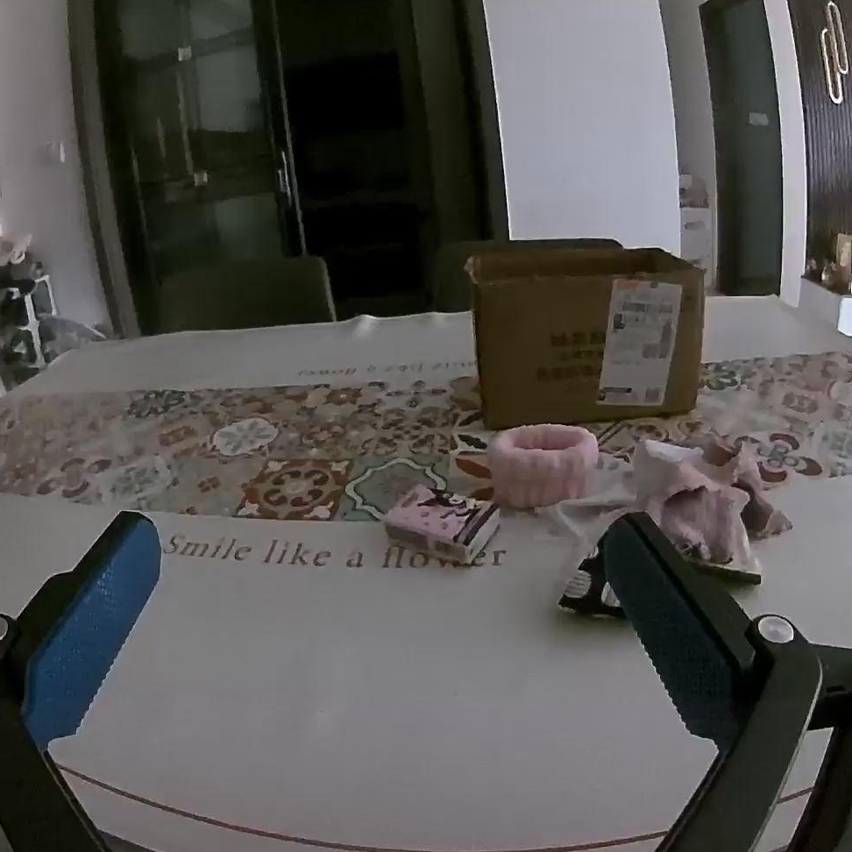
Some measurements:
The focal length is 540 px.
(1) How long is the pink tissue pack at (443, 524), measured along its longest visible side? Tell me briefly.
Solution: Around 75 mm, longest side.
(2) What's the 3D distance the cardboard box at (580, 334) to the pink tissue pack at (443, 524)? Tell me briefly.
Solution: Straight line: 233 mm.
(3) Depth estimate for the pink tissue pack at (443, 524), please. Tell me briefly.
Solution: About 366 mm.
